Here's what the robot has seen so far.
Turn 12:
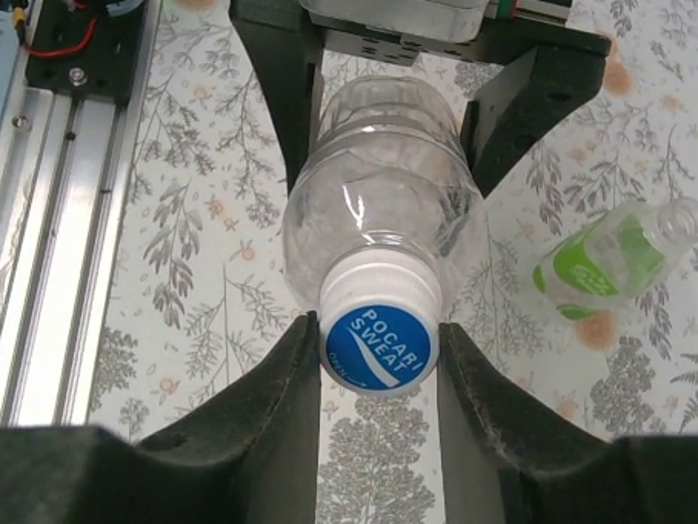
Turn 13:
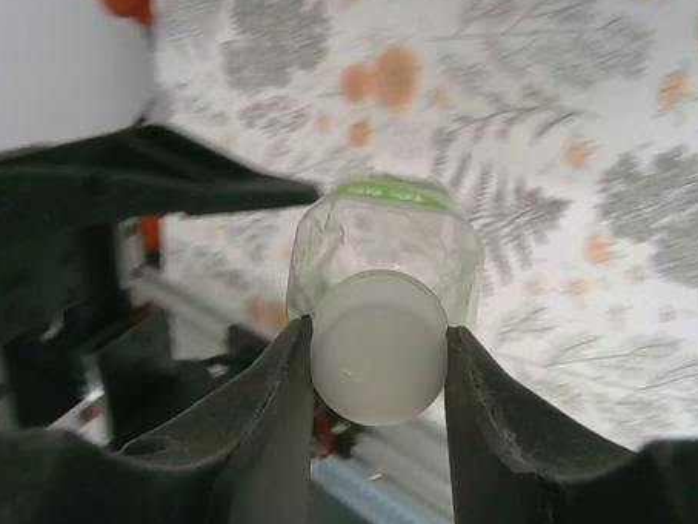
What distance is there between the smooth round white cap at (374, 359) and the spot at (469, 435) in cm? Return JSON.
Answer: {"result_cm": 3.7}
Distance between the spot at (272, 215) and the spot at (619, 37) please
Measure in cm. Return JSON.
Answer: {"result_cm": 35.0}
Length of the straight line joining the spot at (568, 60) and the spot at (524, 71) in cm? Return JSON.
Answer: {"result_cm": 2.9}
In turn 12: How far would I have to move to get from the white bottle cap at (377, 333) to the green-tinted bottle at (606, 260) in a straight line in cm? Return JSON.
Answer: {"result_cm": 30.4}
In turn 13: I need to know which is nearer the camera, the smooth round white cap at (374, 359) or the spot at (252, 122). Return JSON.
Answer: {"result": "smooth round white cap at (374, 359)"}
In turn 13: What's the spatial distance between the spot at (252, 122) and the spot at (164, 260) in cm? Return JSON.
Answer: {"result_cm": 26.0}
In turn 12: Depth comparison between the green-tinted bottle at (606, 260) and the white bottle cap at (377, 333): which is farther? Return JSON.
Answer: {"result": "green-tinted bottle"}
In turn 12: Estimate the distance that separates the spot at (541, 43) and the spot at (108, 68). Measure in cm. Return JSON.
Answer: {"result_cm": 37.6}
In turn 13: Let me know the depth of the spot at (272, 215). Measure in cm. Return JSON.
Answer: {"result_cm": 58.1}
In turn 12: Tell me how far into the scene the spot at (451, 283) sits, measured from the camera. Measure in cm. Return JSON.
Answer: {"result_cm": 17.3}
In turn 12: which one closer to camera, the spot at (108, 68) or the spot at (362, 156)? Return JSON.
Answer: {"result": "spot at (362, 156)"}
